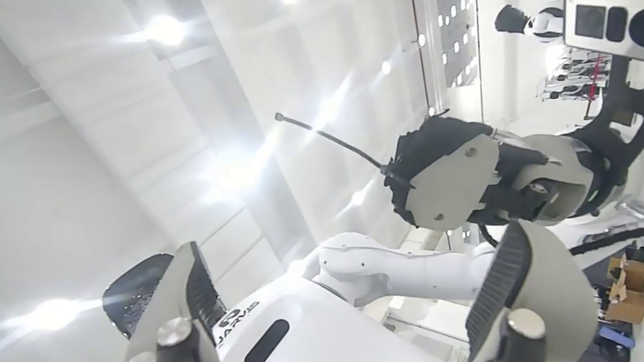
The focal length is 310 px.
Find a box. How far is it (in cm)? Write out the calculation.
Position in the image: (628, 295)
Opposite edges: (625, 321), (630, 261)
Apparent size = sqrt((630 - 625)^2 + (321 - 261)^2) = 60 px
Physical size: about 73.6 cm
Distance from the camera = focal length * physical size / apparent size = 310 * 73.6 / 60 = 380.3 cm
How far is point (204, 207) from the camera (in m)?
4.861
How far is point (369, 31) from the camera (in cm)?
582.0
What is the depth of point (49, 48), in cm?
335.4
